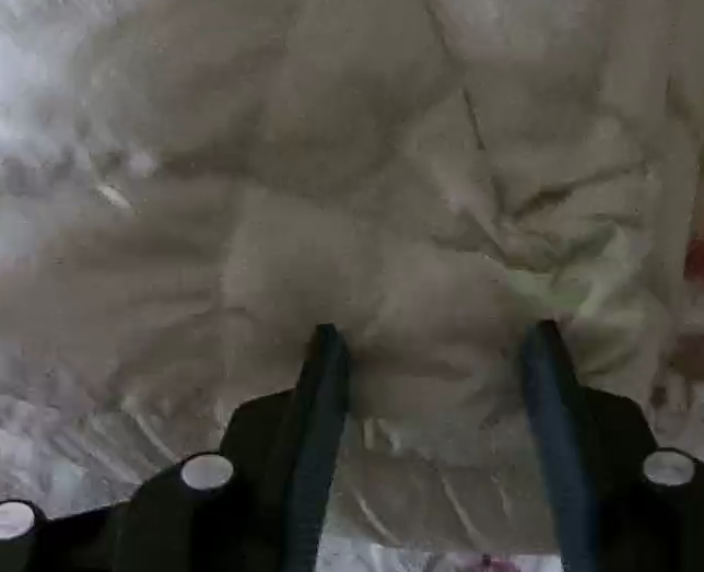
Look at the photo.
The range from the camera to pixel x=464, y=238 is 12.2 centimeters.
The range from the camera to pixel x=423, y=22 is 12.7 centimeters.
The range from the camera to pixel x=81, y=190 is 13.5 centimeters.
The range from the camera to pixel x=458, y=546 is 12.7 centimeters.
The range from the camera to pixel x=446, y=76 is 12.7 centimeters.
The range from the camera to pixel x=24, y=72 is 14.0 centimeters.
